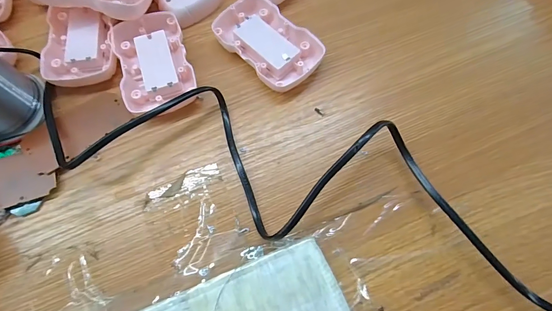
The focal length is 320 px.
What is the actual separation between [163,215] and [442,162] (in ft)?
0.655

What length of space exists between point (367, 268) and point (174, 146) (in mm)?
158

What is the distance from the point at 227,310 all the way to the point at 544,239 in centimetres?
21.2

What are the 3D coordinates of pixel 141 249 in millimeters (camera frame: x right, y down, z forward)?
(-89, 61, 215)

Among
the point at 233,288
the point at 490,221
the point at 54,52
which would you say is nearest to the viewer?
the point at 233,288

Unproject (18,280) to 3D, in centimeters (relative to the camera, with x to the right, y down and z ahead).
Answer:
(-16.6, 8.0, 21.0)

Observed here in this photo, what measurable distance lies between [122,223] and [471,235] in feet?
0.733

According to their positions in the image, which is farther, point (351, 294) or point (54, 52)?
point (54, 52)

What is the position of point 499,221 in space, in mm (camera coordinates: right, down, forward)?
(150, 44, 225)

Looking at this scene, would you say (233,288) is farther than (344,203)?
No

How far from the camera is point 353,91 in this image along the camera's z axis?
25.4 centimetres

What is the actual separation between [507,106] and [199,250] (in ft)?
0.816

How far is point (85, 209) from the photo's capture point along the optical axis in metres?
0.223

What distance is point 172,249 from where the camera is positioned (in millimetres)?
215

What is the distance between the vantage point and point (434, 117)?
246mm

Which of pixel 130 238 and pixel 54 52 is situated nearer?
pixel 130 238

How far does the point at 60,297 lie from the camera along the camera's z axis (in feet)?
0.682

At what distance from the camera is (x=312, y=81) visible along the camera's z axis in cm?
25.6

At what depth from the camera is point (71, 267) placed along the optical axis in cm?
21.1

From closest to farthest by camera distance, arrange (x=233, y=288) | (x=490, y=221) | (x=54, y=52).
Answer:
(x=233, y=288) < (x=490, y=221) < (x=54, y=52)

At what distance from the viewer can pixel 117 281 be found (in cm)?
20.8

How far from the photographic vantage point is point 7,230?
0.222 m

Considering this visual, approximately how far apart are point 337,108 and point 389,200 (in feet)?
0.253
